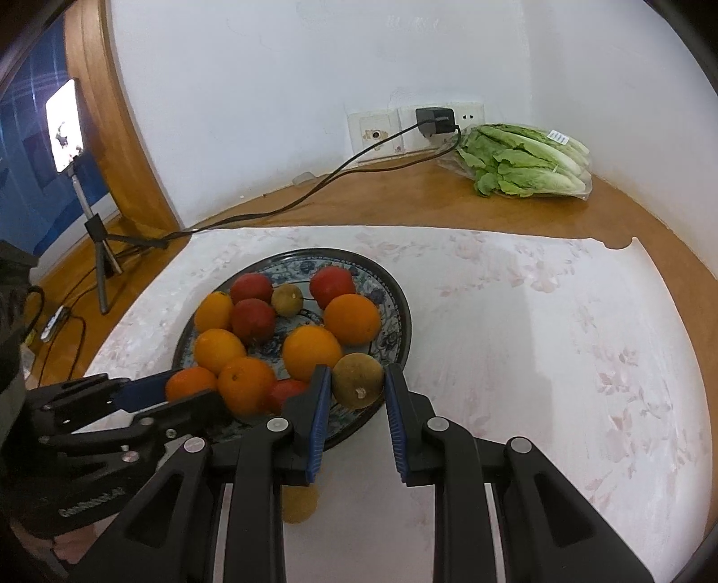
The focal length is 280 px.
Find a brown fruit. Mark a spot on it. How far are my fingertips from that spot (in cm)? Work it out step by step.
Where the fingertips would meet: pixel (361, 377), depth ~ 12.9 cm
Brown fruit: pixel (357, 380), depth ~ 11.0 cm
Ahead = object depth - fingertip depth = 11.0 - 12.9 = -1.9 cm
Right of the fingertips ~ -0.2 cm
Down from the fingertips ~ -0.4 cm
Distance = sqrt(ahead**2 + right**2 + down**2) = sqrt((-1.9)**2 + (-0.2)**2 + (-0.4)**2) = 2.0 cm
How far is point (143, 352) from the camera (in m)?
0.21
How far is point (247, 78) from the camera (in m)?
0.29
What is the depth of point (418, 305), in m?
0.19
